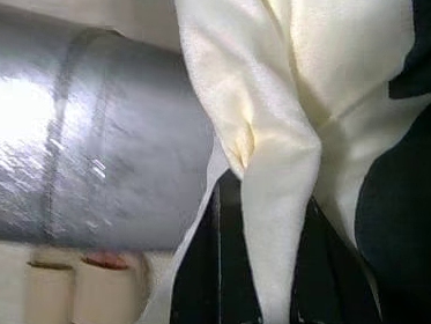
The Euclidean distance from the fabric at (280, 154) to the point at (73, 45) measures 0.068m.
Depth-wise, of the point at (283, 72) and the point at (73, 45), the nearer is the point at (283, 72).
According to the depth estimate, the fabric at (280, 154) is 0.076m from the camera.
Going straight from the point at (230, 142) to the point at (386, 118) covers 0.035m.
